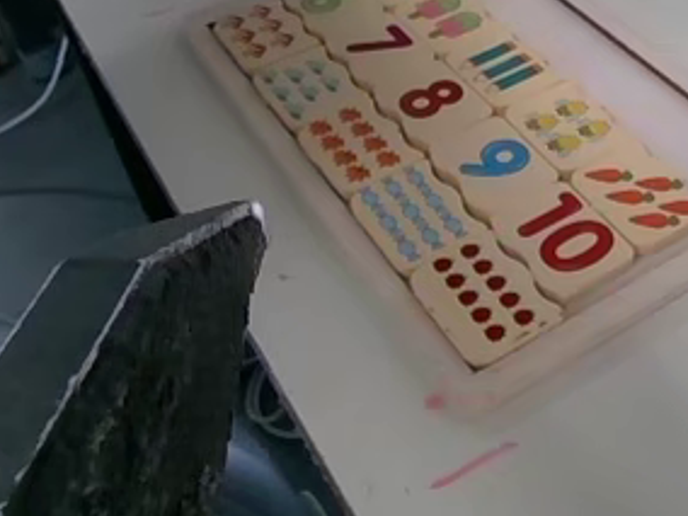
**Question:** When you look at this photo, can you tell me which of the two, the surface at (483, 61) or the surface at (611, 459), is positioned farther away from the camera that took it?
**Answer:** The surface at (483, 61) is further.

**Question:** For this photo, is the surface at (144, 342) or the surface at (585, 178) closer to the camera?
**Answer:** It looks like the surface at (144, 342) is nearer.

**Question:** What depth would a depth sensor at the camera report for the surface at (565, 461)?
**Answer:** About 21.7 centimeters.

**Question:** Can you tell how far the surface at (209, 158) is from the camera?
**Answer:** Looks like 30.7 centimeters.

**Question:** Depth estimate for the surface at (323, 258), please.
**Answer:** About 27.0 centimeters from the camera.

